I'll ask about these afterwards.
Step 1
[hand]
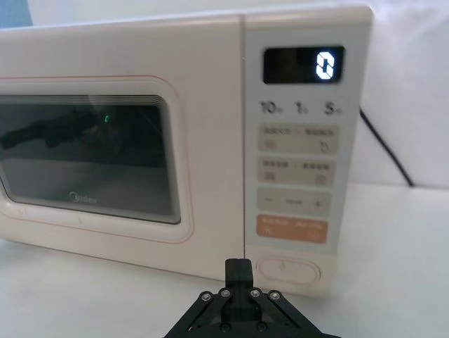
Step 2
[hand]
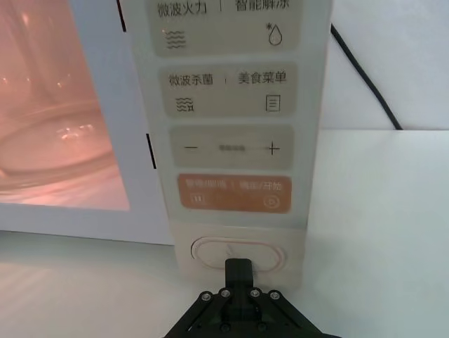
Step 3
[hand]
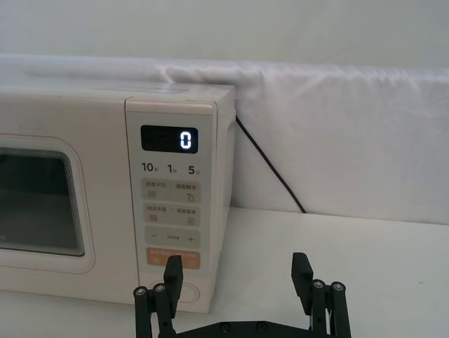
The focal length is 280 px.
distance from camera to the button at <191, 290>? 31.6 cm.
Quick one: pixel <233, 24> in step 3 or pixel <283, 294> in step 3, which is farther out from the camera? Pixel <233, 24> in step 3, it's more distant.
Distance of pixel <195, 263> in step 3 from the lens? Its depth is about 30.2 cm.
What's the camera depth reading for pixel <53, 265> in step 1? That's 34.4 cm.
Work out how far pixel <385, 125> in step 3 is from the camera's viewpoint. Somewhere near 51.8 cm.
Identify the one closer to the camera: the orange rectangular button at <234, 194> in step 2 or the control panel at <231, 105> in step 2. The nearer one is the control panel.
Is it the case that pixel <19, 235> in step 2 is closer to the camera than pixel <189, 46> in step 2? No.
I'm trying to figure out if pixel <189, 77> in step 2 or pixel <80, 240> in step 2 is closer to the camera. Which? The nearer one is pixel <189, 77> in step 2.
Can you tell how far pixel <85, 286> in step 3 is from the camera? Somewhere near 33.5 cm.
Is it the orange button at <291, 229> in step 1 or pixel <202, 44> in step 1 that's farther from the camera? That's the orange button at <291, 229> in step 1.
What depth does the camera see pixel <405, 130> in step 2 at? Depth: 41.2 cm.
